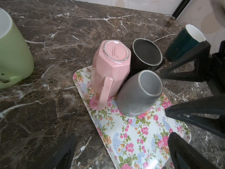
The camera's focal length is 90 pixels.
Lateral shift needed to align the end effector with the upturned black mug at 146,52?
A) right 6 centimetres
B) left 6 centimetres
A
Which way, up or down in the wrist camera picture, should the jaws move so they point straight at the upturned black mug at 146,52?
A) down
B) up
B
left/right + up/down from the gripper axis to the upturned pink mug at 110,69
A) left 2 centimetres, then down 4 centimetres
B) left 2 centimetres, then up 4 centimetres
B
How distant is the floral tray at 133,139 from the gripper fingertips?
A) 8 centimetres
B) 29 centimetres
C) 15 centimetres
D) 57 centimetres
C
